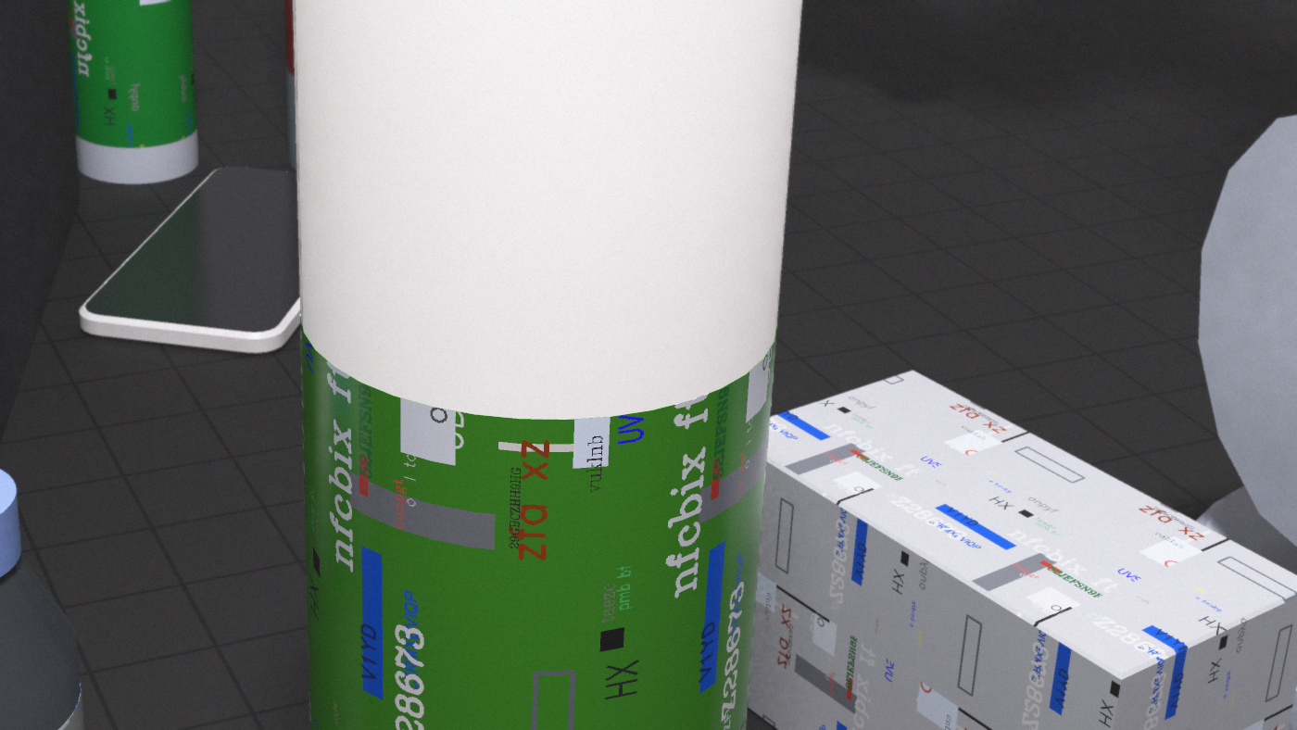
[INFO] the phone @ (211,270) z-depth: 784 mm
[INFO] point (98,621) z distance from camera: 594 mm
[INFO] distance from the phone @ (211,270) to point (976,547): 367 mm
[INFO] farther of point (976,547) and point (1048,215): point (1048,215)
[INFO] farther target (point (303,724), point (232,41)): point (232,41)
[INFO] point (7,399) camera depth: 694 mm
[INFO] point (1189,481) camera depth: 694 mm
